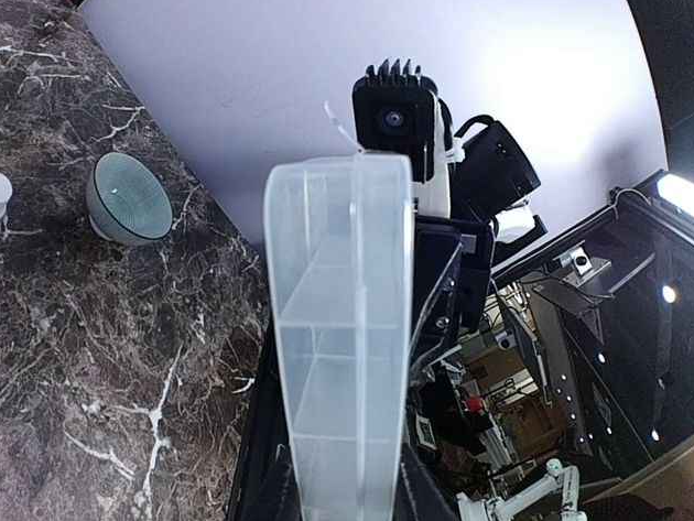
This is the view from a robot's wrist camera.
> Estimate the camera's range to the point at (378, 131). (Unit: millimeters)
Approx. 160 millimeters.
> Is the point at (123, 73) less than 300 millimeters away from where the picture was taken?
No.
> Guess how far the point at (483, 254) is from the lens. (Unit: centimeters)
Approx. 19 centimeters.
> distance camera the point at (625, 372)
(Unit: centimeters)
Approx. 380 centimeters.
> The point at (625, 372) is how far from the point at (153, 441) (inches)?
Approx. 208 inches.
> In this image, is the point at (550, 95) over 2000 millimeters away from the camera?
No.
